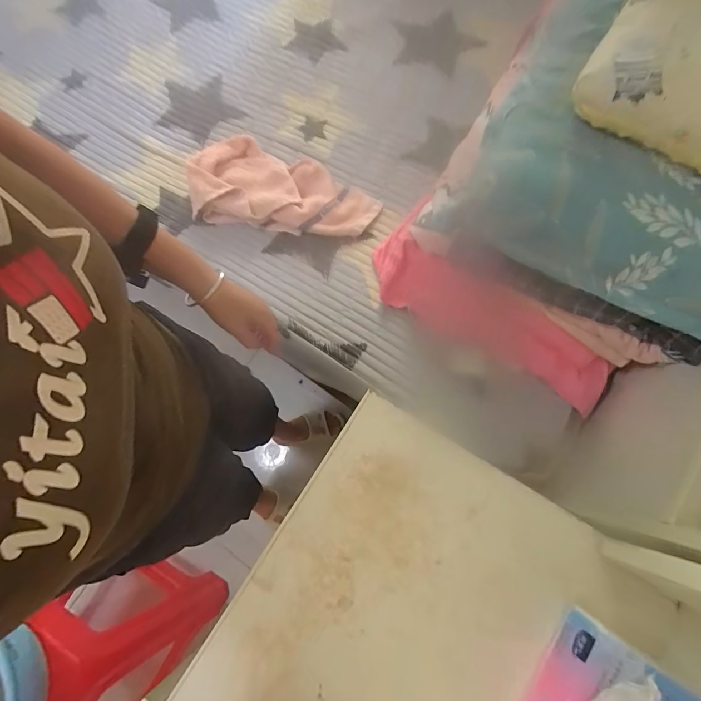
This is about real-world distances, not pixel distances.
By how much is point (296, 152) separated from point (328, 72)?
39.3 centimetres

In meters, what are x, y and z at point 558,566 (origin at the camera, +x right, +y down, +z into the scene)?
(0.212, 0.220, 0.371)

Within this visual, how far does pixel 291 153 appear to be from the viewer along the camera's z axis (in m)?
0.93

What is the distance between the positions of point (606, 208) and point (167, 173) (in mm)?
896

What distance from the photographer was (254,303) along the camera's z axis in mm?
475

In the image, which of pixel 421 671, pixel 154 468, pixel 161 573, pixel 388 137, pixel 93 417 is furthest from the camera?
pixel 161 573

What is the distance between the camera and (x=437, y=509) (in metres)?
0.42

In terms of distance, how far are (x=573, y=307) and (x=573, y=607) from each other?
0.38 meters

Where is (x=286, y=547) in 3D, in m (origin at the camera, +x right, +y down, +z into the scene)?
(-0.074, 0.229, 0.430)

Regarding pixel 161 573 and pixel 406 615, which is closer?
pixel 406 615

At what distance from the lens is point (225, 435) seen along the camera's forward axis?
0.58 m

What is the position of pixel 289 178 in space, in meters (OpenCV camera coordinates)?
(-0.132, -0.374, 0.829)

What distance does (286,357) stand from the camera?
0.71 meters

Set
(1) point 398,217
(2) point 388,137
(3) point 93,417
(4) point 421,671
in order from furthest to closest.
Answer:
(2) point 388,137 > (1) point 398,217 > (4) point 421,671 > (3) point 93,417

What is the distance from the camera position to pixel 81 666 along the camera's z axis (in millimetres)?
704

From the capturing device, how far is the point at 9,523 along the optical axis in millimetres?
150

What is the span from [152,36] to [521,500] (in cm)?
152.3

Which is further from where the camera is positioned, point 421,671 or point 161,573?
point 161,573

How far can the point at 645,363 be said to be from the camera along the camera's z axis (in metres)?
0.56

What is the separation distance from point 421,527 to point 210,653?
0.892 feet

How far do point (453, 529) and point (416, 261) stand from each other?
0.45m

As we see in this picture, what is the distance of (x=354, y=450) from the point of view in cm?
45.3

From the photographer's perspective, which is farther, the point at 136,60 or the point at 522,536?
the point at 136,60
